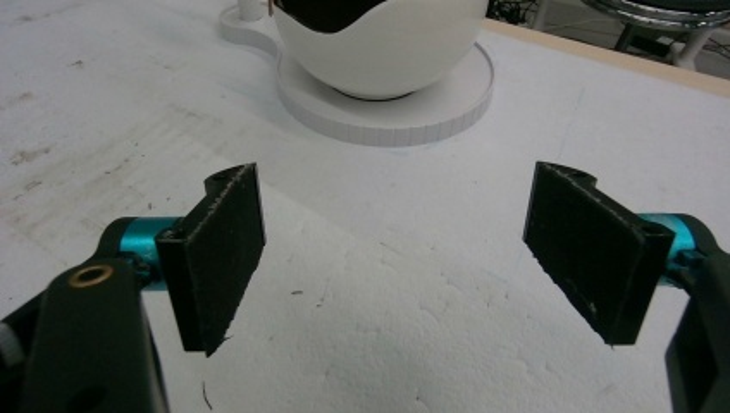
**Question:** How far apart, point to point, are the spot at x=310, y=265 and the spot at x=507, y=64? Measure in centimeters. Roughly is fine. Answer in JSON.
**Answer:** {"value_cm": 25}

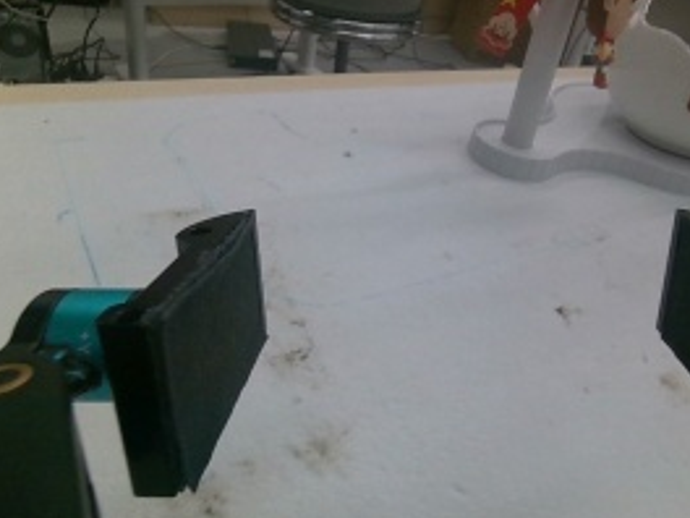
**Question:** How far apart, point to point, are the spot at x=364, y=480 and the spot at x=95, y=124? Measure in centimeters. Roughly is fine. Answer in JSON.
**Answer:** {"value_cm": 25}

